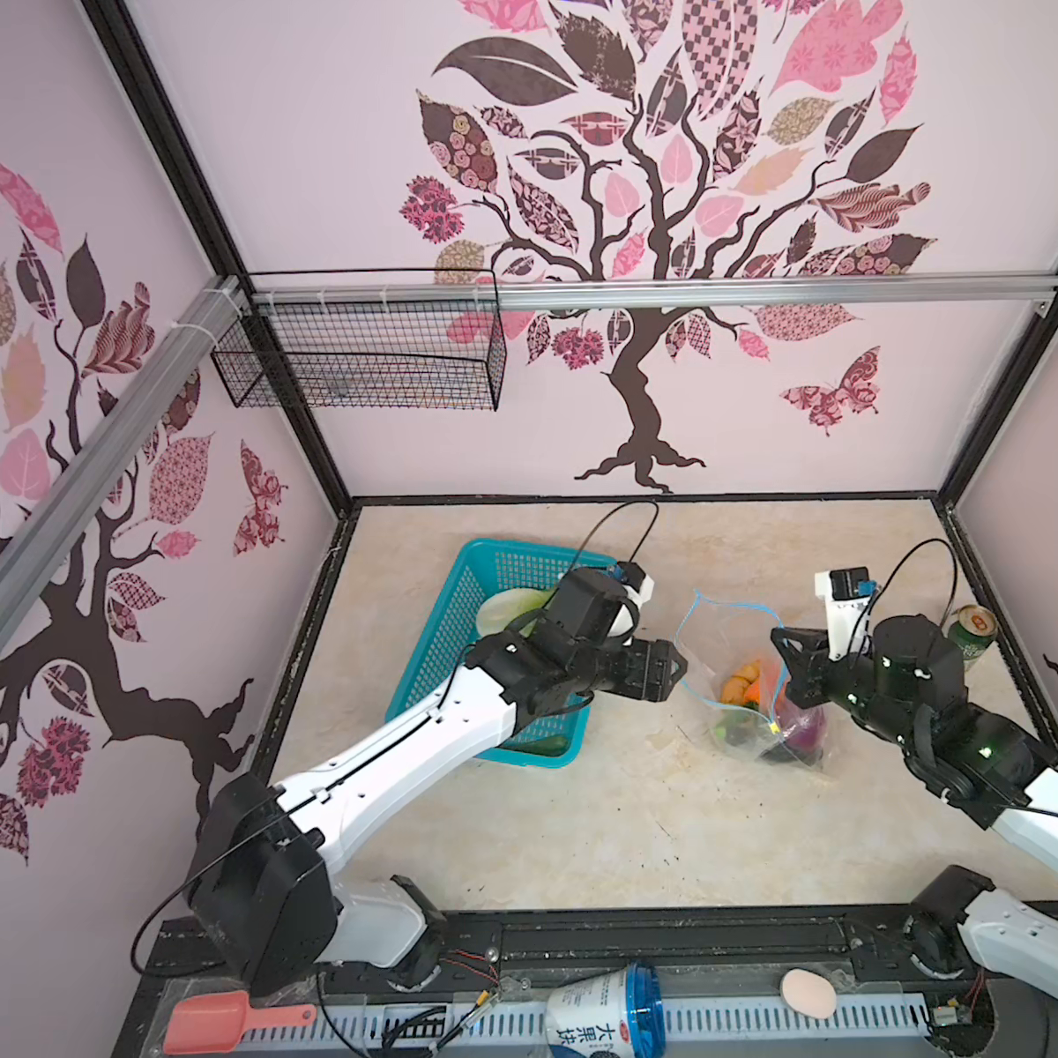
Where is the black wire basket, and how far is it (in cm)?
(304, 339), 96.5 cm
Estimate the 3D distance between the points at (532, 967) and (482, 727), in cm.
41.5
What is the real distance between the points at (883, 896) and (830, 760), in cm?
17.2
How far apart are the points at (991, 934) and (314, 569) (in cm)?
114.8
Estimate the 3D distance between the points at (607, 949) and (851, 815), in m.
0.364
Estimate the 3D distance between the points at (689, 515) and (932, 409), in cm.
47.6
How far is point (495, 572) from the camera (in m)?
1.062
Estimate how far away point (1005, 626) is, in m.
1.109
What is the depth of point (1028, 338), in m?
0.995
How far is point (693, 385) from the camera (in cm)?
110.6
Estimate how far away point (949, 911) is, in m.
0.649
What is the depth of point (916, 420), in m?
1.165
